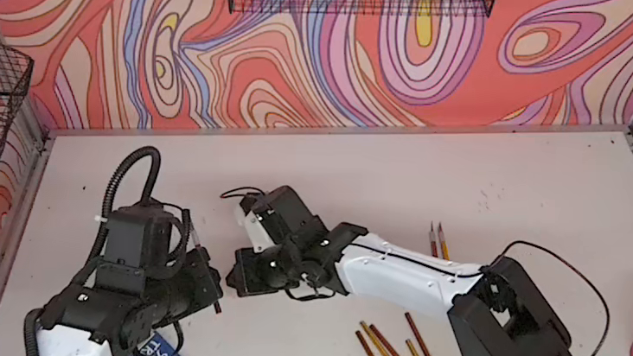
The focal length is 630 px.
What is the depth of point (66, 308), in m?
0.567
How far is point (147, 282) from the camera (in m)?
0.659
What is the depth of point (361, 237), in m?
0.753
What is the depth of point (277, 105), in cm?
122.2
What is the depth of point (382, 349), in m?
0.938
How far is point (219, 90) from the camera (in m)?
1.197
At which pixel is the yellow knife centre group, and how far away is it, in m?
(362, 325), 0.962 m
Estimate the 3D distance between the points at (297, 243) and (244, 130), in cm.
52.0
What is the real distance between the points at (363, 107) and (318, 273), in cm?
55.3
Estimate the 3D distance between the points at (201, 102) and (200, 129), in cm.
6.5
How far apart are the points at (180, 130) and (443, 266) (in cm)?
74.8
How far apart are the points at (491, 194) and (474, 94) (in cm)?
21.2
